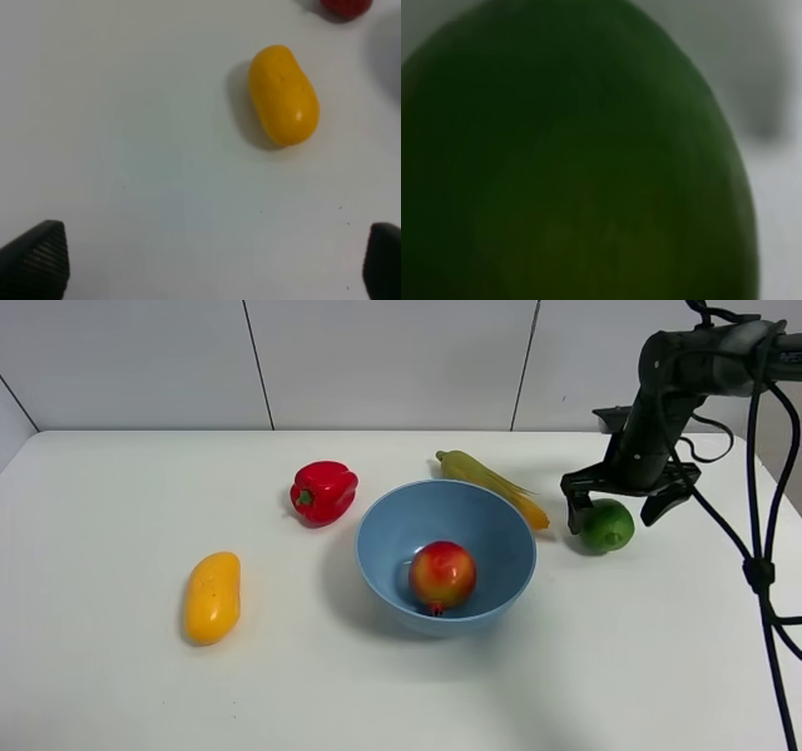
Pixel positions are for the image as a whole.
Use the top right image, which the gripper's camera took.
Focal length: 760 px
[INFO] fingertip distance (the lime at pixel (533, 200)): 2.8 cm
